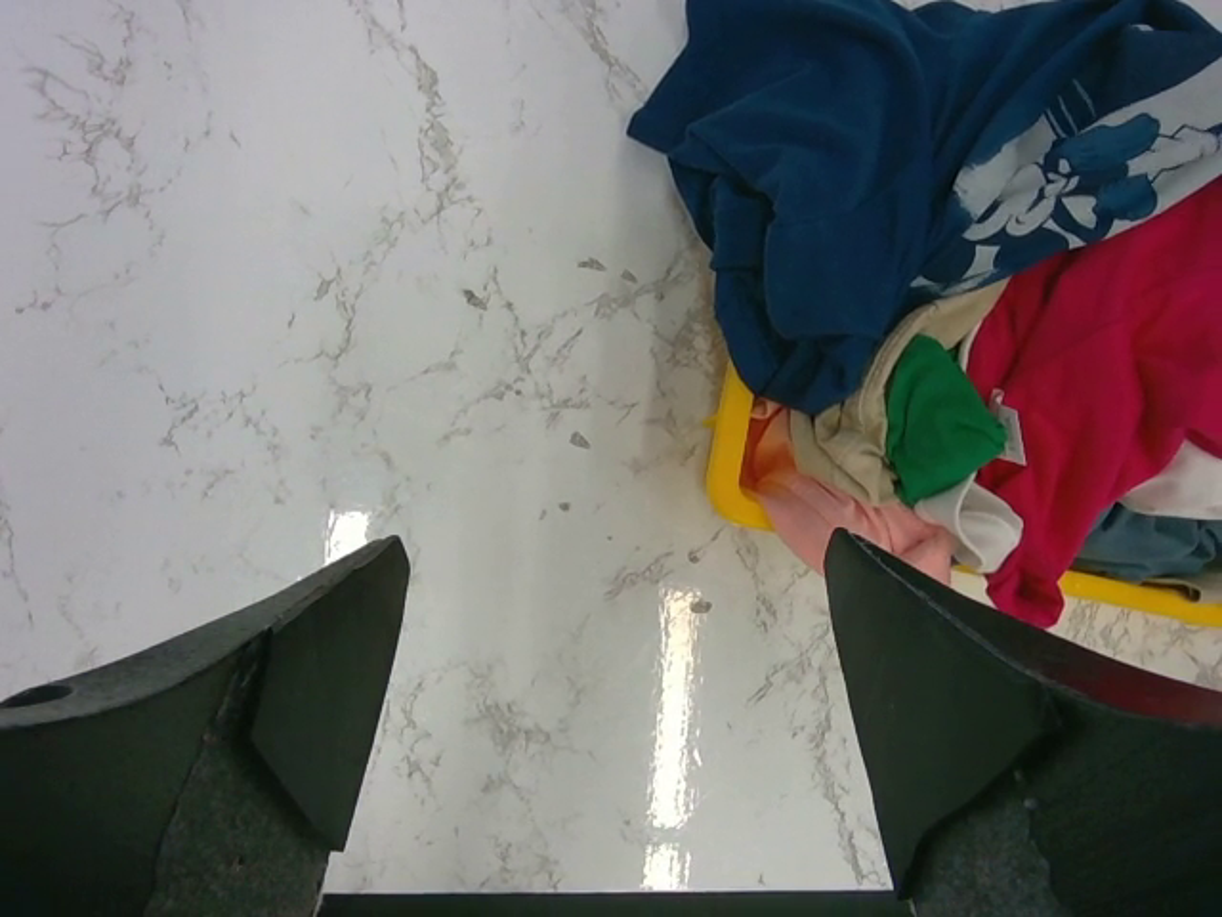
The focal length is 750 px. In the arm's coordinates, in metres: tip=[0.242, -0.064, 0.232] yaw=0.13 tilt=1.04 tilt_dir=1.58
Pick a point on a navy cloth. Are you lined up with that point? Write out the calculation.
Navy cloth: pixel (850, 142)
Going straight down, the gripper lands at: (525, 566)
Offset right in the picture ≈ 0.110 m
Offset up in the picture ≈ 0.158 m
Picture right, in the arm's axes = (cos(yaw), sin(yaw)) = (cos(0.13), sin(0.13)) = (0.992, 0.130)
Picture up, in the arm's axes = (-sin(yaw), cos(yaw)) = (-0.130, 0.992)
Move = offset right · picture right + offset up · picture up = 0.110 · (0.992, 0.130) + 0.158 · (-0.130, 0.992) = (0.089, 0.171) m
Target = tip + move = (0.242, -0.064) + (0.089, 0.171) = (0.331, 0.107) m
Distance to move = √(0.089² + 0.171²) = 0.193 m
Lined up (within 0.02 m)? 0.193 ≥ 0.02, so no
